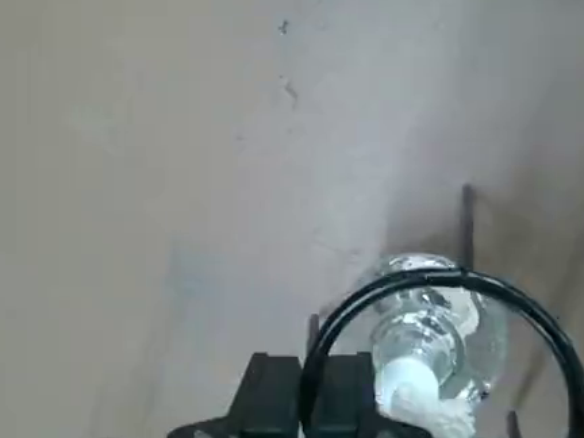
Is point 185,319 more in the foreground than point 458,156? No.
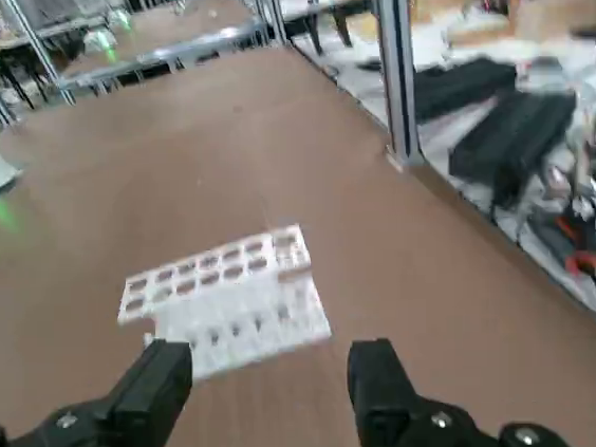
Is point 458,369 more in the foreground than point 399,20? Yes.
